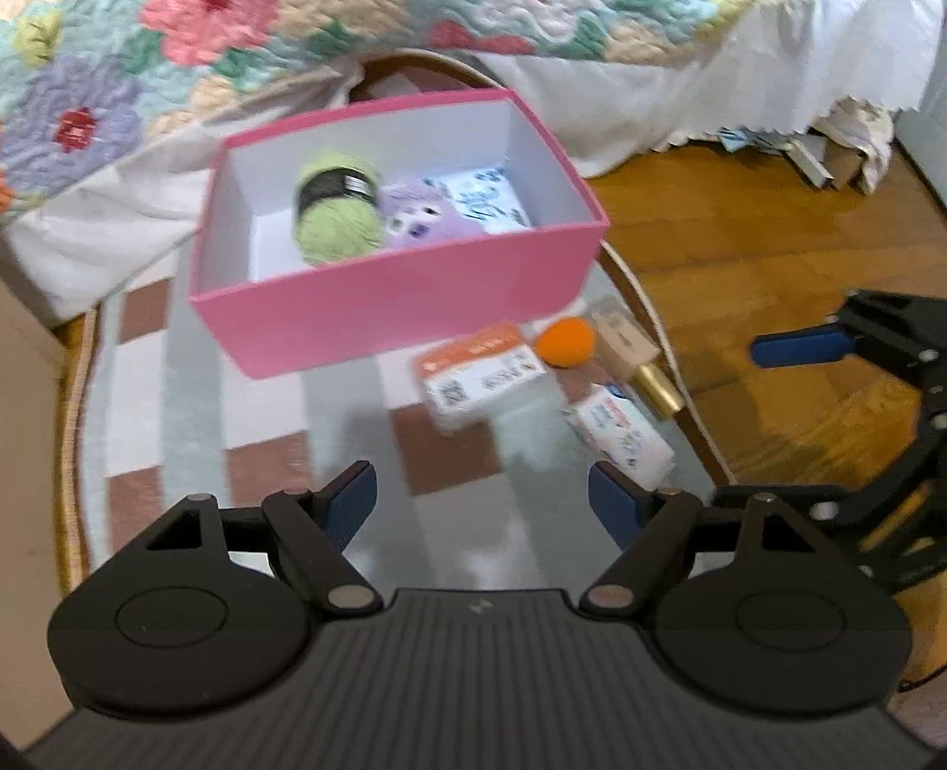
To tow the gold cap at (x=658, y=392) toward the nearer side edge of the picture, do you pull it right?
yes
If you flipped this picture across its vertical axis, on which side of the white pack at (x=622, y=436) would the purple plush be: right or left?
right
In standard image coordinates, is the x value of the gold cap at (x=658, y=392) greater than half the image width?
yes
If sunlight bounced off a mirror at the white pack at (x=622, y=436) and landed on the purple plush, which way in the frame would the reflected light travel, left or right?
left
